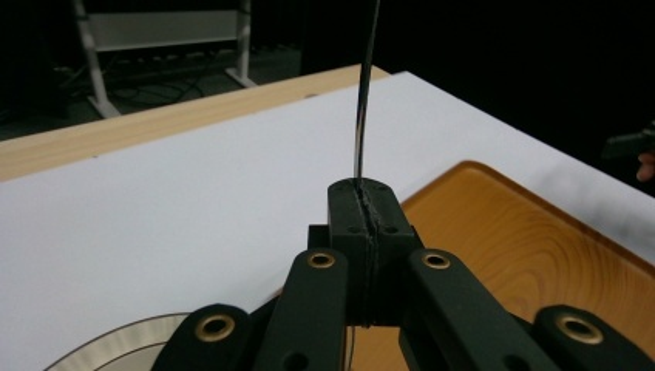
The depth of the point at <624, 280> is 0.355 m.
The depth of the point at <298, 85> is 0.610 m.
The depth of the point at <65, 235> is 0.269 m.
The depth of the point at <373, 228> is 0.085 m.
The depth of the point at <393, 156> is 0.455 m.
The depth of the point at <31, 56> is 1.088 m.
